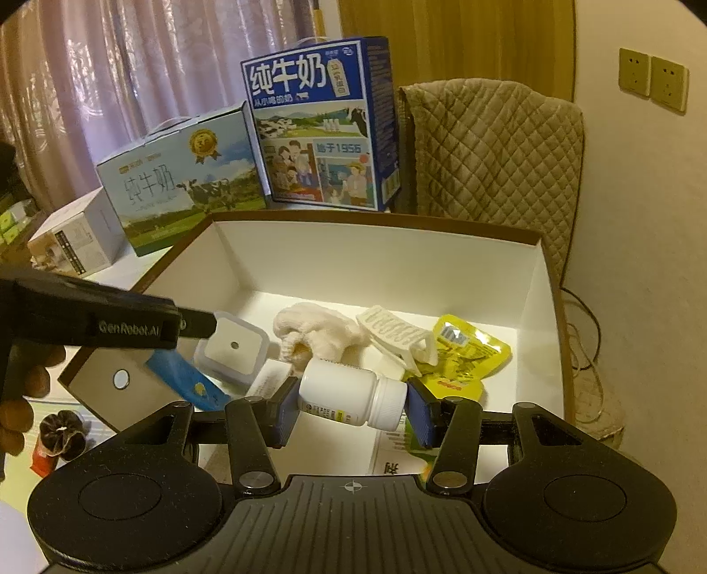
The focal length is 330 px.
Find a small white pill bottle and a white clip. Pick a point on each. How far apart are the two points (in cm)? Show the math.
Small white pill bottle: at (342, 393), depth ≈ 12.7 cm
White clip: at (398, 339), depth ≈ 26.4 cm
Difference across the image ≈ 4.2 cm
Depth difference = 26.4 - 12.7 = 13.7 cm
Total distance = √(difference across the image² + depth difference²) = √(4.2² + 13.7²) = 14.3 cm
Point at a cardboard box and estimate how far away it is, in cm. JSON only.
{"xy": [195, 168], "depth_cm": 46.1}
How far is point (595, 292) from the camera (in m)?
0.621
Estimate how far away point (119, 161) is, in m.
0.408
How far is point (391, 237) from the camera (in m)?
0.292
